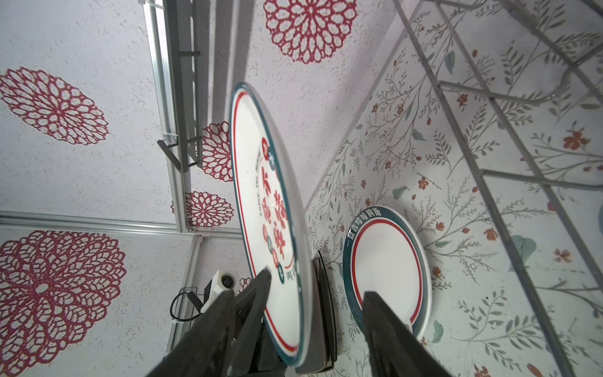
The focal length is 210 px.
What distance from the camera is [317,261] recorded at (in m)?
0.54

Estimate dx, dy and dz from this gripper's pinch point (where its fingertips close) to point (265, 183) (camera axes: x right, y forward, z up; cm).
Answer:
(-3.0, 9.7, 5.1)

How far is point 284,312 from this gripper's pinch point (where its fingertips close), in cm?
9.6

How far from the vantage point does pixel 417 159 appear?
12.49 inches

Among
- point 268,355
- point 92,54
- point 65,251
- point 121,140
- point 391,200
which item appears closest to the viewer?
point 268,355

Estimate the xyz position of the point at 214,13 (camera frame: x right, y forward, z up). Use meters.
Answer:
(-0.151, 0.371, 0.280)

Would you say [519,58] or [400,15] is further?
[400,15]

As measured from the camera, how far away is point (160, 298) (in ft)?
2.20

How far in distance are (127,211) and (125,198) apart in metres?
0.07

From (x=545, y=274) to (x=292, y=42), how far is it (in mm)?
466

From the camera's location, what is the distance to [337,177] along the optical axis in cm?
55.1

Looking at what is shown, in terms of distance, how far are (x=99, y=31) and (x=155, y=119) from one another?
0.17 m

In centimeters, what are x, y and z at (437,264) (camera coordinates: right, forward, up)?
(17.5, 26.8, -9.7)

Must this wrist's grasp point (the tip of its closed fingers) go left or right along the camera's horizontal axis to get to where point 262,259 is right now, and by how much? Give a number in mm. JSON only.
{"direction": "left", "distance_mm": 41}

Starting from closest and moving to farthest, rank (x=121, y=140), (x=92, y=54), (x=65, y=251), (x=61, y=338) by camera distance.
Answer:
(x=92, y=54) → (x=121, y=140) → (x=61, y=338) → (x=65, y=251)

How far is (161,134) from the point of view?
526 mm

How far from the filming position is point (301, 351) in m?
0.12

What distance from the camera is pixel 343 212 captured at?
0.50 m

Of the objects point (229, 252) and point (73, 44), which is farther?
point (229, 252)

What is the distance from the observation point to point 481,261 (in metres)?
0.22

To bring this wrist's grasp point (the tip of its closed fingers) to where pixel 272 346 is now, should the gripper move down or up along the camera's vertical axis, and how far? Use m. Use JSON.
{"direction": "down", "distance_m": 0.102}

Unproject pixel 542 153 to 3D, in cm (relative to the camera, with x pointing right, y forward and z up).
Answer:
(21.7, 18.8, 2.5)

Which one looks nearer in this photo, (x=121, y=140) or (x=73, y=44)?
(x=73, y=44)

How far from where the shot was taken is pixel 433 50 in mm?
314

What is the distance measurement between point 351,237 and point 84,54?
0.60 metres

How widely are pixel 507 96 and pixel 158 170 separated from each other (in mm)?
730

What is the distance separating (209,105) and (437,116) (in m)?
0.46
